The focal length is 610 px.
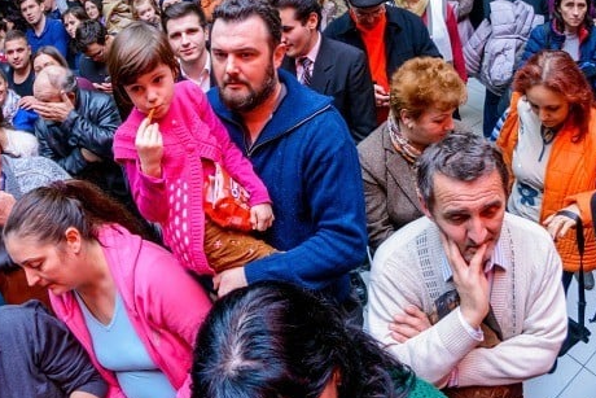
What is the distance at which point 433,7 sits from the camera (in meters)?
3.67

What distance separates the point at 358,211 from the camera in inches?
73.1

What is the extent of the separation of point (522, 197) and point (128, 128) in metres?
1.49

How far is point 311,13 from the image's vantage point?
2785 millimetres

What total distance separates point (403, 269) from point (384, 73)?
73.6 inches

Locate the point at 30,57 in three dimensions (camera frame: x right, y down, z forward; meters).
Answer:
(-1.90, -1.03, 4.74)

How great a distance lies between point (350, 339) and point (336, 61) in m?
1.87

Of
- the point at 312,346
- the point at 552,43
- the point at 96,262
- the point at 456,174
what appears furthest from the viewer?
the point at 552,43

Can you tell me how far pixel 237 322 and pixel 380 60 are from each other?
246 cm

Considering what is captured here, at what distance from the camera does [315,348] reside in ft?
3.49

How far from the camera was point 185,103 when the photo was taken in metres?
1.96

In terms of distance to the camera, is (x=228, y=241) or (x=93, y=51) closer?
(x=228, y=241)

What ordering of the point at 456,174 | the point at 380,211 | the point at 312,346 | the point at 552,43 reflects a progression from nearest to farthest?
the point at 312,346 → the point at 456,174 → the point at 380,211 → the point at 552,43

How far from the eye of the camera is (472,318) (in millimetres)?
1443

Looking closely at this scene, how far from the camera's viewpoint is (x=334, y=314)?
1.20 metres

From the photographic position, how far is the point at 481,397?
1.67 m

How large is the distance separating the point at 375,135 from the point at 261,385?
4.87ft

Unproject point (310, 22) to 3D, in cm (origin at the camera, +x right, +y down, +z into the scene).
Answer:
(7, -81, 280)

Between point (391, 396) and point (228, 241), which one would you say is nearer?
point (391, 396)

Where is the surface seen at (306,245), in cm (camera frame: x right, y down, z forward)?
(3, 13, 181)

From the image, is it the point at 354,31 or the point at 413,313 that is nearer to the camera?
the point at 413,313

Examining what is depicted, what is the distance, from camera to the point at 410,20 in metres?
3.23

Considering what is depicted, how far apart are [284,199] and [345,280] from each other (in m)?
0.46
